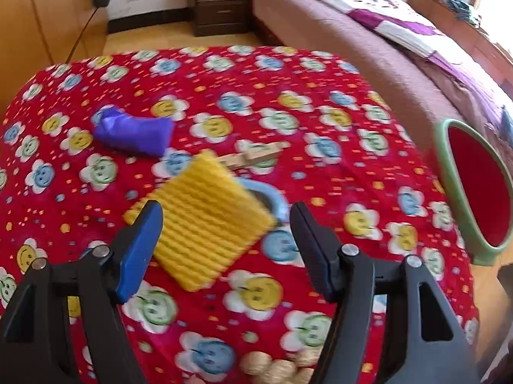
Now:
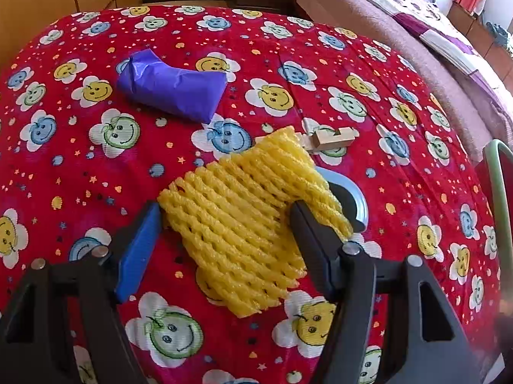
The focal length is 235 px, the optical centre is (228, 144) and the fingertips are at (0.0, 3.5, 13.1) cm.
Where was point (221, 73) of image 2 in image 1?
[171, 115]
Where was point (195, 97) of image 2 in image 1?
[151, 140]
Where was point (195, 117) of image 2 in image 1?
[152, 154]
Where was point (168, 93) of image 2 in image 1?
[133, 139]
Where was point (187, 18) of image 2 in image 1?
[144, 65]
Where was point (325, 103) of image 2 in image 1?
[257, 124]
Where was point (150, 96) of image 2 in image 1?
[120, 142]
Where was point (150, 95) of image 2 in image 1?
[120, 141]
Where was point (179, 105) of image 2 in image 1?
[141, 147]
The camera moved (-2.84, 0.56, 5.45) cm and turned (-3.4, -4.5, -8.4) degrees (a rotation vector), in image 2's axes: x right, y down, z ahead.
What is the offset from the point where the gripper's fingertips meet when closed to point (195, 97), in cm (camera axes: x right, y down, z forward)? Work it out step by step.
In image 1: (151, 140)
Lens distortion: too large to triangulate
Depth by eye: about 14.6 cm
Right of the camera = (x - centre x) * depth / focal length = (195 - 228) * 14.6 / 235 = -2.1 cm
Down from the camera = (y - centre y) * depth / focal length = (97 - 144) * 14.6 / 235 = -2.9 cm
Offset = (right, down, depth) - fingertips = (-2.1, -2.9, 14.6) - (0.0, 3.5, 13.1) = (-2.1, -6.4, 1.5) cm
Between the fingers? no
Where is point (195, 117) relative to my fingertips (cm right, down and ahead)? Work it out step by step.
In image 1: (152, 154)
Lens distortion: too large to triangulate
Depth by eye: about 15.0 cm
Right of the camera = (x - centre x) * depth / focal length = (195 - 228) * 15.0 / 235 = -2.1 cm
Down from the camera = (y - centre y) * depth / focal length = (117 - 144) * 15.0 / 235 = -1.7 cm
Offset = (right, down, depth) - fingertips = (-2.1, -1.7, 15.0) - (0.0, 3.5, 13.1) = (-2.1, -5.2, 1.9) cm
Between the fingers? no
